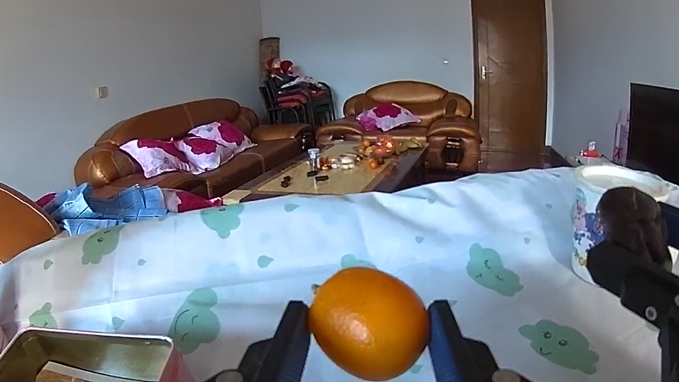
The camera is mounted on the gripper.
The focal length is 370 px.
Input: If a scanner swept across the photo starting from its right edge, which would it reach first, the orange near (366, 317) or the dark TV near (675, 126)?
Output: the dark TV
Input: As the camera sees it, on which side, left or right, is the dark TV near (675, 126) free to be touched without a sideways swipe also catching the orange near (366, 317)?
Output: right
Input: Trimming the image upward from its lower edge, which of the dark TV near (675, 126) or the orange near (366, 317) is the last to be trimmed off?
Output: the dark TV
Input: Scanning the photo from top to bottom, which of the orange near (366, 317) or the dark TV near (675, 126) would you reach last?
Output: the orange
